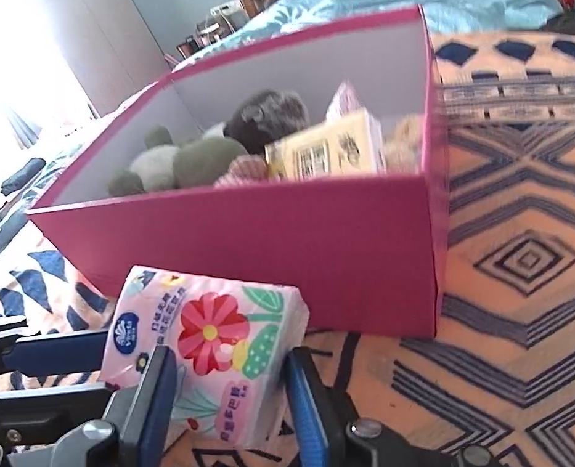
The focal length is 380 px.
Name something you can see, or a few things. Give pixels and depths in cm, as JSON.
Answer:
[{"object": "pack", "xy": [209, 351], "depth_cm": 11.7}, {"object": "box", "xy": [274, 252], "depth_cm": 17.7}]

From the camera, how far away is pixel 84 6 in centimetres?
206.3

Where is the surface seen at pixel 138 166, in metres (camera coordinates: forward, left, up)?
(0.314, 0.129, 0.061)

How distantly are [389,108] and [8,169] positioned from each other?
8.369ft

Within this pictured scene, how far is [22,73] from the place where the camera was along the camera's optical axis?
193.7cm

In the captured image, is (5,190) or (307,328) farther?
(5,190)

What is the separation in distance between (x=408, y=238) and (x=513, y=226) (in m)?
0.127

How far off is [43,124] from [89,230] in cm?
257.9

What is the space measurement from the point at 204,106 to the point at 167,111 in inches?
1.73

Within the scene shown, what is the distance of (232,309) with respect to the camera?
12.1 centimetres

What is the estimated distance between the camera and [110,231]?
0.217m

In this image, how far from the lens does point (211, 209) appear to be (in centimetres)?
16.8

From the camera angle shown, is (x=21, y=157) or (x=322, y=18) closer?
(x=322, y=18)

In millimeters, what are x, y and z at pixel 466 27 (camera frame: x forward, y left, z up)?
(830, -501, 553)

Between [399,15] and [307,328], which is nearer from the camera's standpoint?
[307,328]

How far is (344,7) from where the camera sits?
4.157 ft

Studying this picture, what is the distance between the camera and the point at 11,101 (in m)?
1.931

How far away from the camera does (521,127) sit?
0.917 feet
